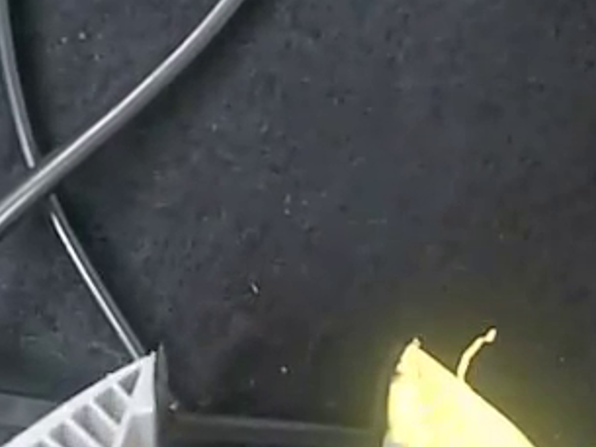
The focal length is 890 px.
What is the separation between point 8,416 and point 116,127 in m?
0.049

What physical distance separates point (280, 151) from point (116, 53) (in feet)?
0.099

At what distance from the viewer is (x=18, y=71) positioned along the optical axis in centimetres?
13.8

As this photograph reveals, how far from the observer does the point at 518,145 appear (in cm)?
14.7

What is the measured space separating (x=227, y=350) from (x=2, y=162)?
46mm

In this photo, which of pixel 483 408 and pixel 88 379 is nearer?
pixel 483 408

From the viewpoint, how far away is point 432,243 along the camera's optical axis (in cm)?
14.6

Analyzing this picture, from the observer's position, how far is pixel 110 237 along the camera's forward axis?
0.140m

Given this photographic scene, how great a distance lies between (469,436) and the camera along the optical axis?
104 millimetres

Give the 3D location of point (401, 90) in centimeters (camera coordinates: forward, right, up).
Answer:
(14.4, 1.7, 2.1)

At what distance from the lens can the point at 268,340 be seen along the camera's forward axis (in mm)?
143

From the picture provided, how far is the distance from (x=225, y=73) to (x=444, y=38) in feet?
0.116

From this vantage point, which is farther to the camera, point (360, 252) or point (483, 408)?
point (360, 252)

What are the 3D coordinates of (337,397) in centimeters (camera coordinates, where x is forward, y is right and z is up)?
(14.5, 0.6, -2.8)

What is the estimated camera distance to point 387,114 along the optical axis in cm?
14.4

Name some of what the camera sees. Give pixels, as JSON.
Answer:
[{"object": "thin black cable", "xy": [256, 432]}]

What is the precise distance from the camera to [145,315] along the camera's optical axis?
141 mm
